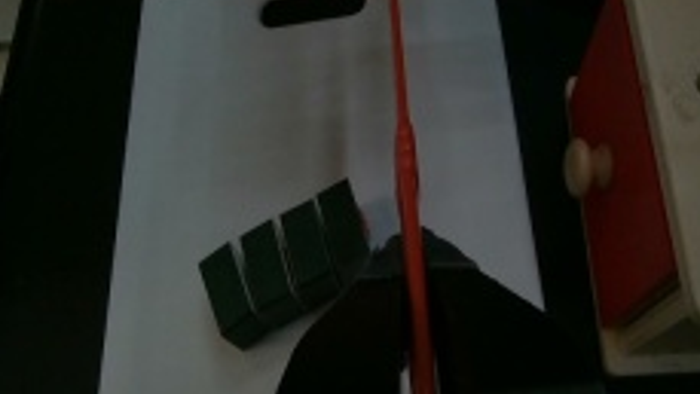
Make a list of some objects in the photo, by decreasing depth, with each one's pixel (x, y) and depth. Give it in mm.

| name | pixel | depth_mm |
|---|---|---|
| green block | [340, 218] | 274 |
| green block | [221, 276] | 270 |
| green block | [267, 279] | 267 |
| green block | [313, 276] | 265 |

